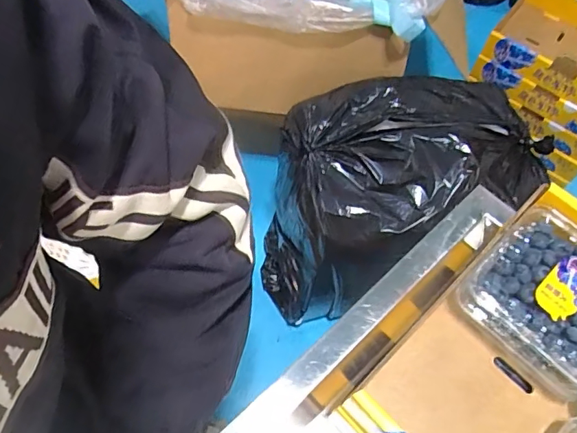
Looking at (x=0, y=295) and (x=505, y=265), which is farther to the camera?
(x=505, y=265)

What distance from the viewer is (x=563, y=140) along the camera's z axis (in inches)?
54.33

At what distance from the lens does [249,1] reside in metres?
1.06

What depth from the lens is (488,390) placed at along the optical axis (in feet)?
1.40

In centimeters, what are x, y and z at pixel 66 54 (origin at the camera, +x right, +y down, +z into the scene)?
(-8.5, -6.2, 18.7)

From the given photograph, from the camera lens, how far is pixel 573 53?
1.37 m

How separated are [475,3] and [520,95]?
2.882 feet

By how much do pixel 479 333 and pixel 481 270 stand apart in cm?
6.9

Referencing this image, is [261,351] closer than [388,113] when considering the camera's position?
No

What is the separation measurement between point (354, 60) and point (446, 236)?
72.8 cm

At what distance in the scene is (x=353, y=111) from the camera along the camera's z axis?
1027 mm

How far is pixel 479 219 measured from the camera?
1.881 feet

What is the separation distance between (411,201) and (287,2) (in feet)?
1.72

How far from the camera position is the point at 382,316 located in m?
0.51

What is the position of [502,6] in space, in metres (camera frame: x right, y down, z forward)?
(0.891, -0.874, 2.030)

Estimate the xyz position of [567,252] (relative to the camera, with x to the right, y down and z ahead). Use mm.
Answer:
(238, 31, 416)

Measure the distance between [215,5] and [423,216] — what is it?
2.158ft

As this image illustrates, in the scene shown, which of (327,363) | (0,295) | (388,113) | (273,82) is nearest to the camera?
(0,295)

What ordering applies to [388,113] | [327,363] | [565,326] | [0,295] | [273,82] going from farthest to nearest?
[273,82], [388,113], [327,363], [565,326], [0,295]

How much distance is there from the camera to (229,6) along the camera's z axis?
3.557 ft

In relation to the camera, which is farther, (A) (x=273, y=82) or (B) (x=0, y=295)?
(A) (x=273, y=82)

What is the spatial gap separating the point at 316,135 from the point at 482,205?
492 mm

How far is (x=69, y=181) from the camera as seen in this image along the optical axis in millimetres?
221
